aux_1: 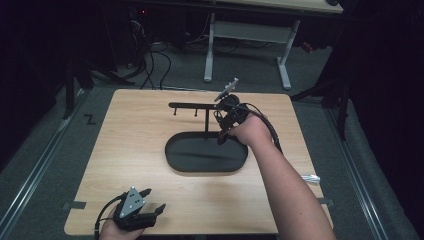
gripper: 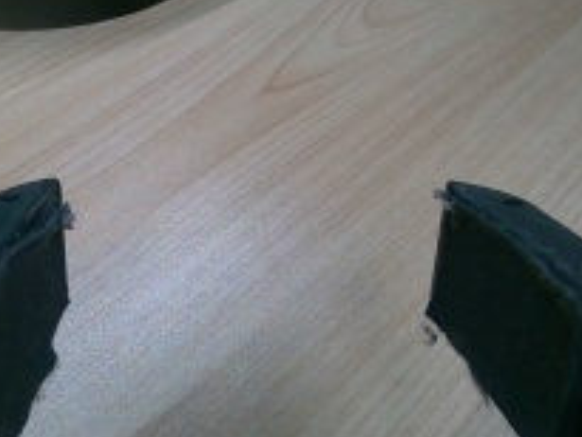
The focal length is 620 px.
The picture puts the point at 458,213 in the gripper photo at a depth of 9.8 cm.
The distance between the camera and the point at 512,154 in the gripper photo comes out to 17.8 cm.
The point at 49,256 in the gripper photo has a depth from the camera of 8.6 cm.
